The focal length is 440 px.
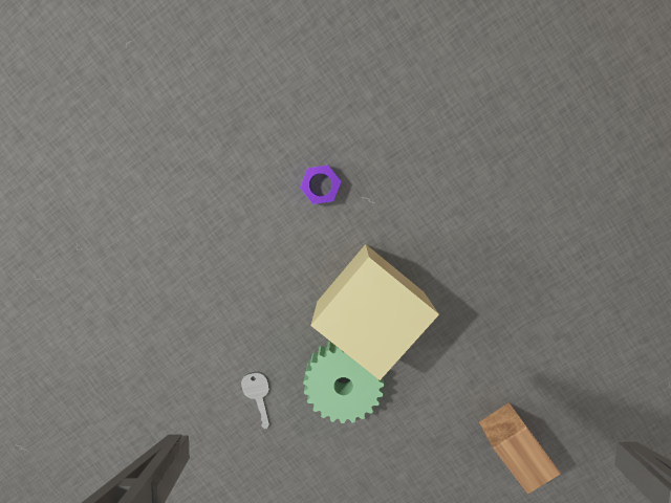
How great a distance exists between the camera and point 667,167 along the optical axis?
0.315 meters

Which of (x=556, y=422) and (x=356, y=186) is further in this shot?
(x=556, y=422)

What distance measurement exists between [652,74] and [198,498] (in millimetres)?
476

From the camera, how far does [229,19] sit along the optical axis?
30.9 centimetres

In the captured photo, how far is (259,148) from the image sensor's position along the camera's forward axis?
0.322 m

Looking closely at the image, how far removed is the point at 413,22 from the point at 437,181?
0.111 metres

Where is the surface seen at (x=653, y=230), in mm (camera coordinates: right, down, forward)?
(234, -16, 322)

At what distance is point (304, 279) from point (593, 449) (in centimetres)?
26.8

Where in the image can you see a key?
(257, 392)

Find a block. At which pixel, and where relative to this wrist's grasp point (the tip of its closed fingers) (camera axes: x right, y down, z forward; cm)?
(519, 449), offset (11.5, 9.3, 20.6)

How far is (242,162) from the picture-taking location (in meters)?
0.324

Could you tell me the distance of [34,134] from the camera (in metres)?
0.326

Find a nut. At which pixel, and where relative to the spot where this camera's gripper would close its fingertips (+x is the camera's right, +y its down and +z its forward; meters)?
(307,182), offset (-0.036, -0.097, 0.204)

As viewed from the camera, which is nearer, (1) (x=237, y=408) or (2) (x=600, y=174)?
(2) (x=600, y=174)

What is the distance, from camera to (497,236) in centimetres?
32.7

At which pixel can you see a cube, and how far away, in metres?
(373,312), 0.279 metres

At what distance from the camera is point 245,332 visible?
1.132ft

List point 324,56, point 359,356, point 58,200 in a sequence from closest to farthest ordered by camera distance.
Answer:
point 359,356 → point 324,56 → point 58,200

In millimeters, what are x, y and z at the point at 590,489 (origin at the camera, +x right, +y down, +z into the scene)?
(207, 194, 357)

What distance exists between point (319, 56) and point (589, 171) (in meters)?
0.211

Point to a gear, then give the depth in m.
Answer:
(339, 393), 0.331 m

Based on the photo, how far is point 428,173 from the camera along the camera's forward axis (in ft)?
1.054
